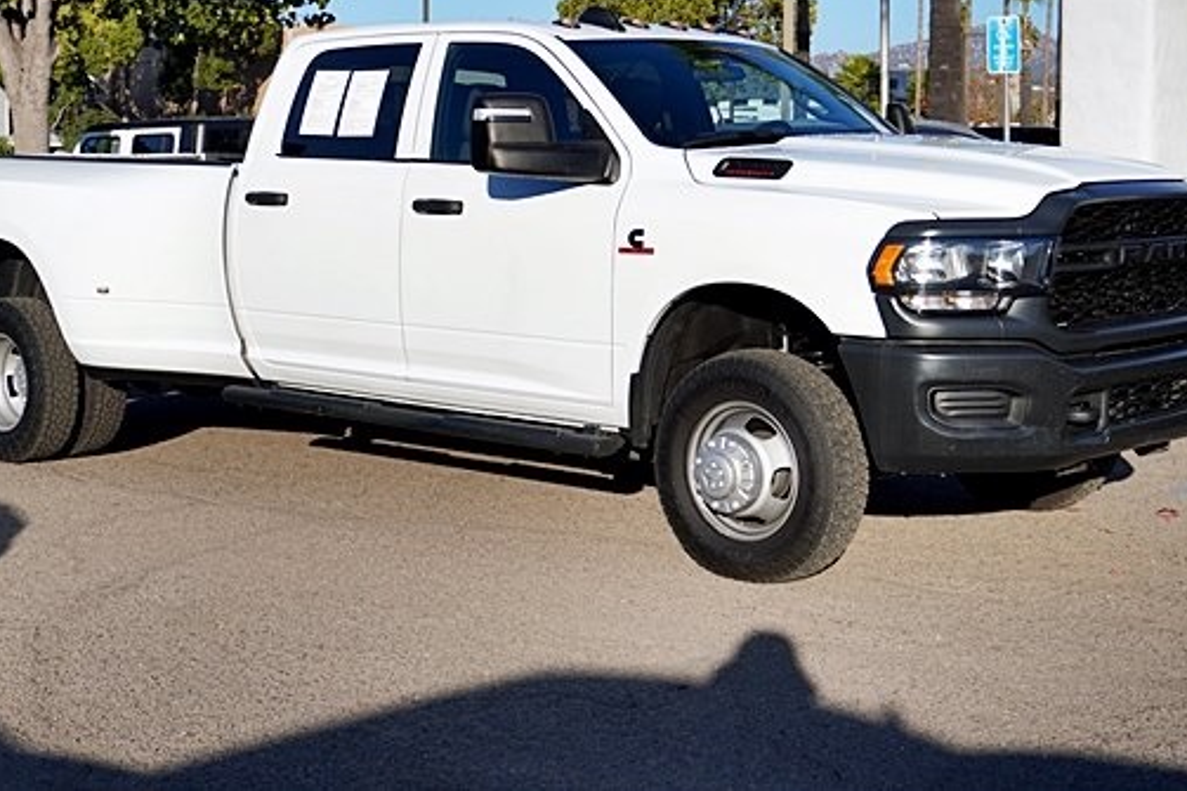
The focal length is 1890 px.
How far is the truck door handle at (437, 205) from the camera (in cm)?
729.7
